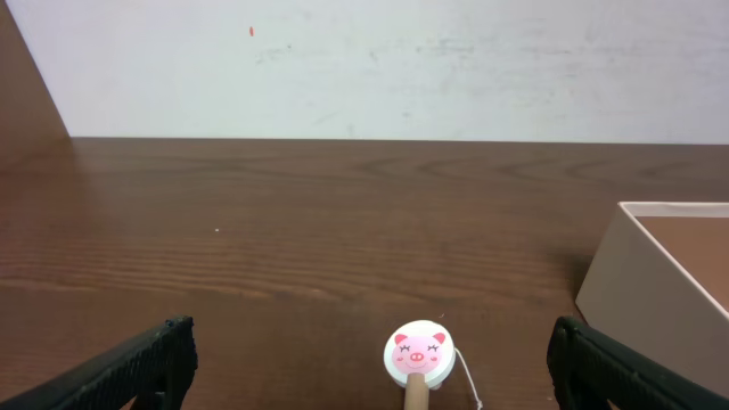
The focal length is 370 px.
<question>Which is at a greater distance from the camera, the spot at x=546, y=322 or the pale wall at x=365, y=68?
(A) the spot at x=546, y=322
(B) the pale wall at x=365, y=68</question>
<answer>B</answer>
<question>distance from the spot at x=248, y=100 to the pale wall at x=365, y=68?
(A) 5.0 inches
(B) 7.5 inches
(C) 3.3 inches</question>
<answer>B</answer>
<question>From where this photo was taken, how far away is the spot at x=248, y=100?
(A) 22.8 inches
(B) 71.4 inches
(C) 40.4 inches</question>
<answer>A</answer>
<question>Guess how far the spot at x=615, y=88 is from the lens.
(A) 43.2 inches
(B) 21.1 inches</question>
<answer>B</answer>
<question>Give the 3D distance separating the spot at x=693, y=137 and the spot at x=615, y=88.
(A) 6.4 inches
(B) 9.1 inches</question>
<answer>A</answer>
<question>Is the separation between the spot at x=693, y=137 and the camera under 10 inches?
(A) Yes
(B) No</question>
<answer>B</answer>
